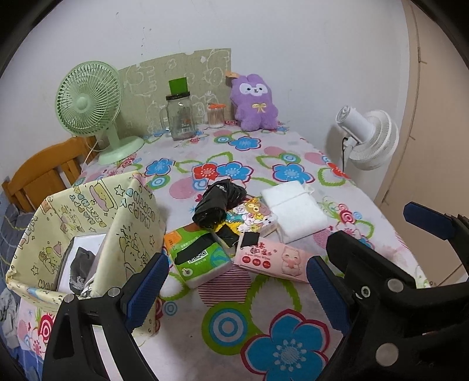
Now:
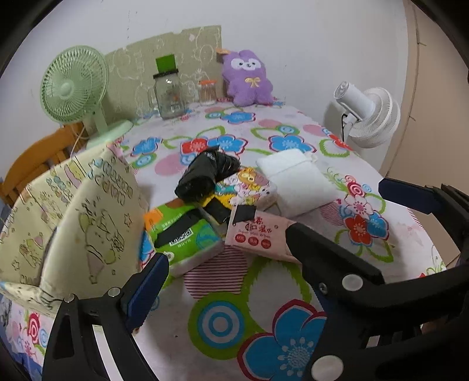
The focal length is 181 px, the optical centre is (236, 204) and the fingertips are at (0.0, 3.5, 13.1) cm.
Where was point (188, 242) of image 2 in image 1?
[204, 261]
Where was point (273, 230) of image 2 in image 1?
[272, 254]
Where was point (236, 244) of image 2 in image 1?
[243, 264]
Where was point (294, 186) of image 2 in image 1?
[292, 215]
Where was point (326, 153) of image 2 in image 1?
[323, 182]
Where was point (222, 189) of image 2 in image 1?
[231, 217]
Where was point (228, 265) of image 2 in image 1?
[235, 280]
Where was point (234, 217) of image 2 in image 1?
[242, 242]
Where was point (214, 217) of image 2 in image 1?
[225, 241]
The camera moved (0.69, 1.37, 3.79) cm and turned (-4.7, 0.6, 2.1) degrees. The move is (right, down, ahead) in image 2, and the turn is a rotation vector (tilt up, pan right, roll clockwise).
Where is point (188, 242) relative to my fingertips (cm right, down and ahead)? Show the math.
Match in image 1: (204, 261)
Lens distortion: small
Corrected for the turn = (204, 261) rotated by (4.7, -0.6, -2.1) degrees = (205, 246)
Parallax in x = 205 - 188 = 17 px
Pixels from centre = 205 - 236 = -31 px
Depth = (focal length · move right - pixels from centre · move ahead) / parallax = (181 · 0.69 - (-31) · 3.79) / 17 = (124.89 - (-117.49)) / 17 = 242.38 / 17 = 14.3 cm
Right of the camera ≈ -3.9 cm
Down from the camera ≈ 3.1 cm
From the fingertips = (right, down, depth) - fingertips = (-3.9, 3.1, 14.3) - (0.0, 3.5, 13.1) = (-3.9, -0.4, 1.2) cm
Is that point where the fingertips would close? maybe
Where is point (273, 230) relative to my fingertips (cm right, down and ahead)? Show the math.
Match in image 1: (272, 254)
Lens distortion: small
Corrected for the turn = (272, 254) rotated by (4.7, -0.6, -2.1) degrees = (271, 237)
Parallax in y = 237 - 230 = 7 px, too small to triangulate
Depth ≈ 15.3 cm
Right of the camera = (x - centre x) · depth / focal length = (273 - 236) · 15.3 / 181 = 3.1 cm
Down from the camera = (y - centre y) · depth / focal length = (230 - 204) · 15.3 / 181 = 2.2 cm
From the fingertips = (right, down, depth) - fingertips = (3.1, 2.2, 15.3) - (0.0, 3.5, 13.1) = (3.1, -1.3, 2.2) cm
Is that point where the fingertips would close? no
